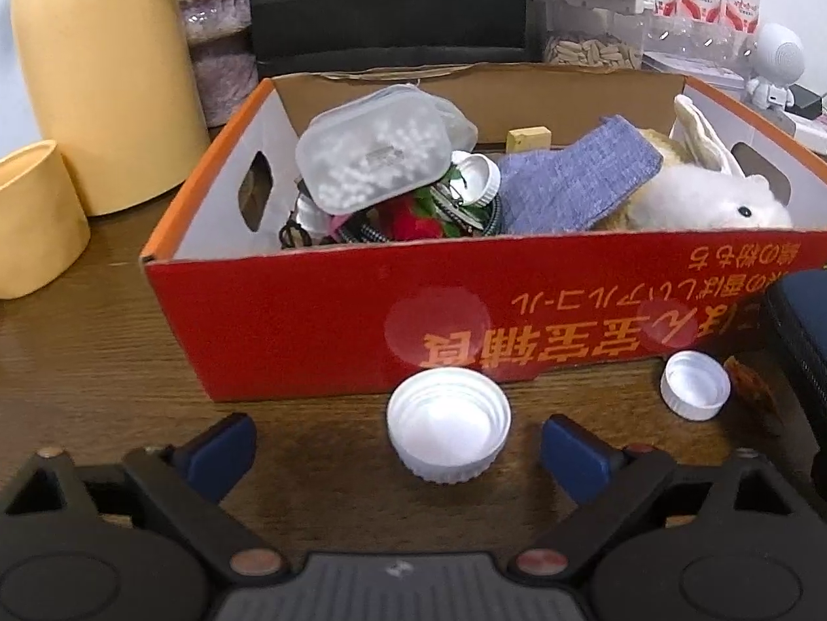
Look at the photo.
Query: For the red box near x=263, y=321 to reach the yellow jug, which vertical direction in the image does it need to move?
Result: Up.
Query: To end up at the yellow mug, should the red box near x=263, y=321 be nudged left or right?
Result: Left.
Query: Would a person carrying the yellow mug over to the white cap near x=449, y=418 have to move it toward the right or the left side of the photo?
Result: Right.
